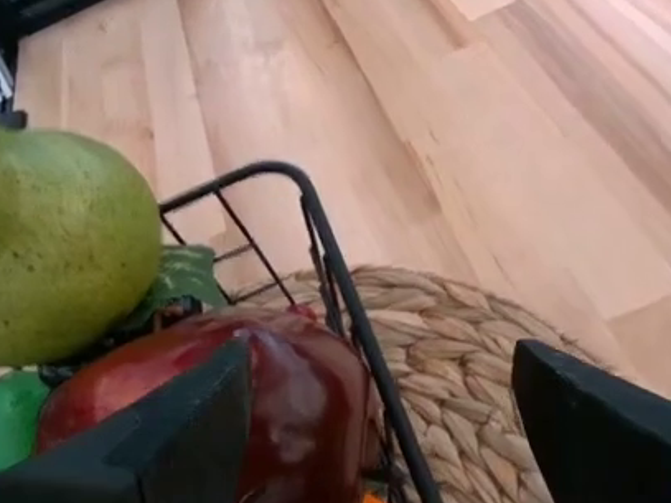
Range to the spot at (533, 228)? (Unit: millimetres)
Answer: 316 millimetres
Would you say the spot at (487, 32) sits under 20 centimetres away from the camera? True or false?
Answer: False
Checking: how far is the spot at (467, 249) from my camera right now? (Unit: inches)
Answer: 12.6 inches
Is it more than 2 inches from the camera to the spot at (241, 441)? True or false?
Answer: True
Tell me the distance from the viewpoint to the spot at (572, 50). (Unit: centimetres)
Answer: 38.4 centimetres
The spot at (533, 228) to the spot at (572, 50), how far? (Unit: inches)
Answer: 6.2 inches
